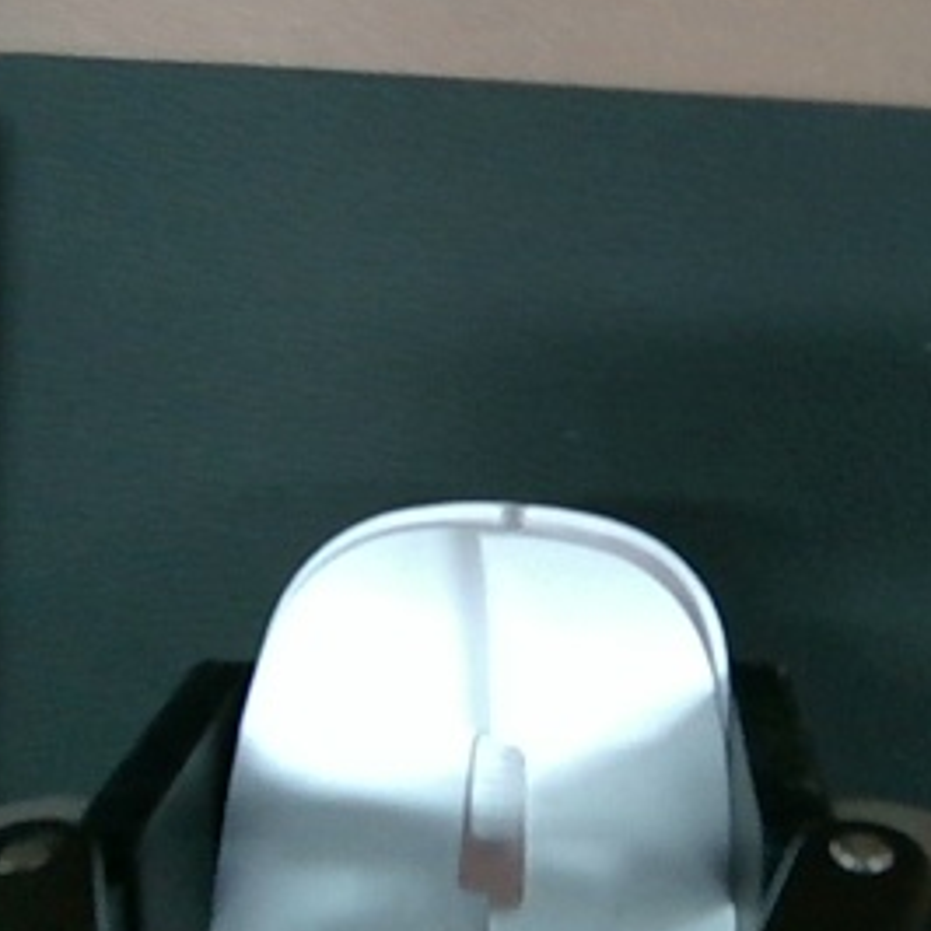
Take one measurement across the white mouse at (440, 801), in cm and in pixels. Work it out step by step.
True size ≈ 5.0 cm
Endpoints: (229, 801), (740, 801)
Size in the image = 740 - 229 = 511 px
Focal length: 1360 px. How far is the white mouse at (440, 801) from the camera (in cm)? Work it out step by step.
Distance = focal length · true size / size in the image = 1360 · 5.0 / 511 = 13.3 cm
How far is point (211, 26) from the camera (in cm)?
19.2
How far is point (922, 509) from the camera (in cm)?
18.4
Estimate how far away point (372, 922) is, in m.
0.13
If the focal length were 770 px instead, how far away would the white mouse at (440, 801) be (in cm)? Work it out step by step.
Distance = focal length · true size / size in the image = 770 · 5.0 / 511 = 7.5 cm
